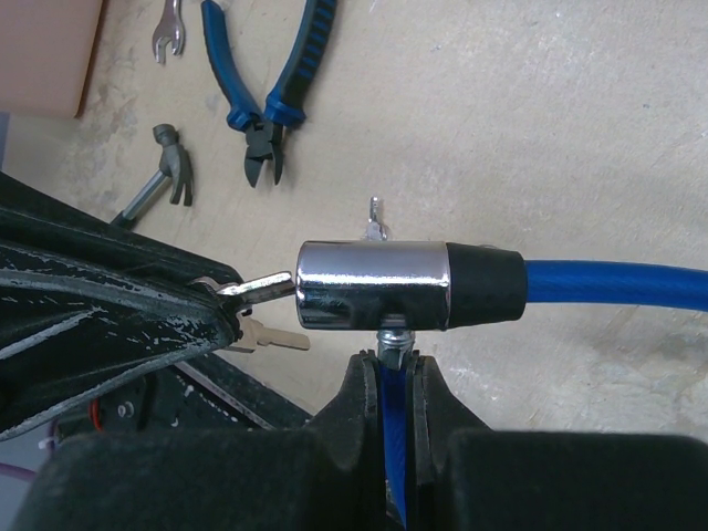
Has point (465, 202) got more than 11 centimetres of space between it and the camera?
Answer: yep
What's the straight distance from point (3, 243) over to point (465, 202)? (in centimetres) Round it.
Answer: 20 centimetres
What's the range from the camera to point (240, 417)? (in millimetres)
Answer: 358 millimetres
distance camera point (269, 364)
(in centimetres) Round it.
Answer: 34 centimetres
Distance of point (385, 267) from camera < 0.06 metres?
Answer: nope
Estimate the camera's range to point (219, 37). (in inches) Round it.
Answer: 14 inches
